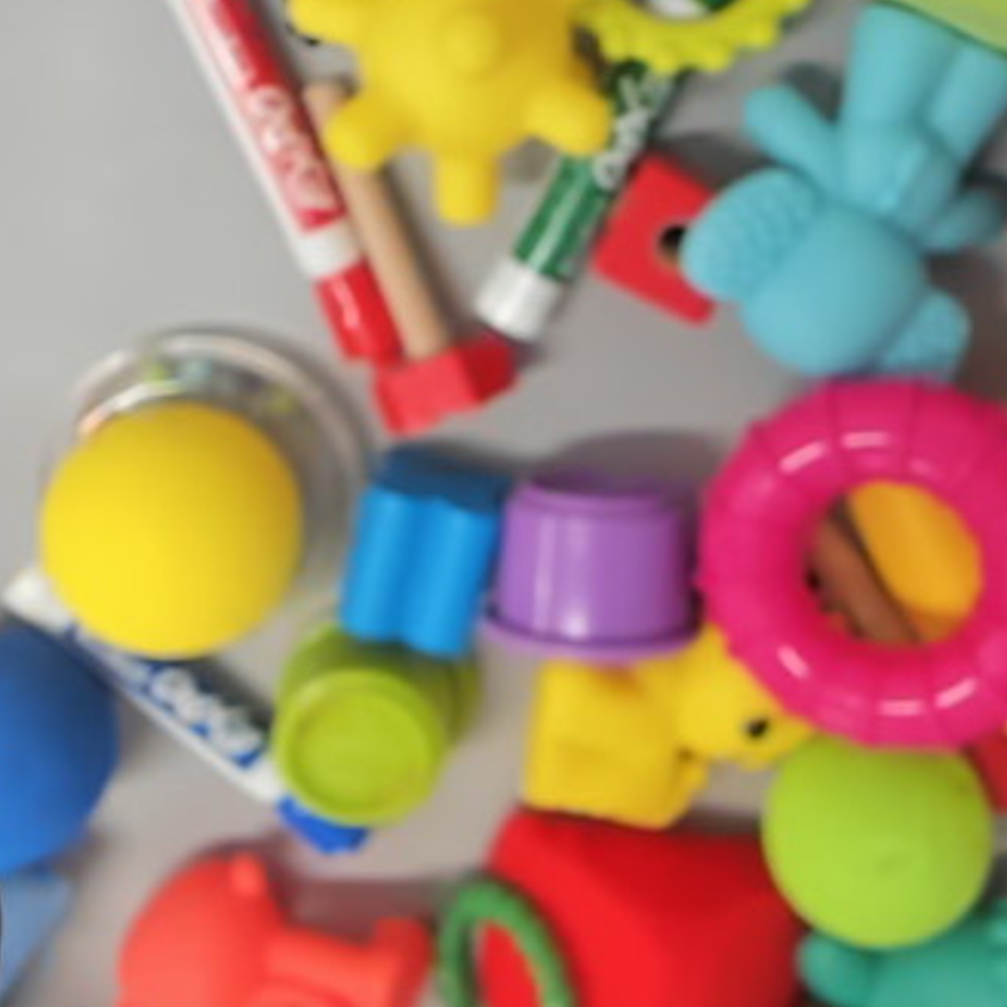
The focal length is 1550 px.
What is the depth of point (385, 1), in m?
0.346
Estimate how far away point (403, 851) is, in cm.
46.7
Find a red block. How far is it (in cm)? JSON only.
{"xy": [652, 953], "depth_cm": 41.8}
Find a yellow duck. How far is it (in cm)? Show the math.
Position in the image: (652, 729)
Edges: (526, 763), (777, 707)
Apparent span = sqrt((777 - 526)^2 + (763 - 707)^2) = 257 px
True span ≈ 7.0 cm
Depth = focal length * true span / apparent span = 1550 * 7.0 / 257 = 42.2 cm
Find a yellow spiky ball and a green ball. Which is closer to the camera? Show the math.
Yellow spiky ball: pixel (452, 35), depth ≈ 32.8 cm
Green ball: pixel (876, 842), depth ≈ 40.2 cm
Comparison: 32.8 < 40.2
Answer: yellow spiky ball
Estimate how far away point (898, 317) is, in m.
0.372
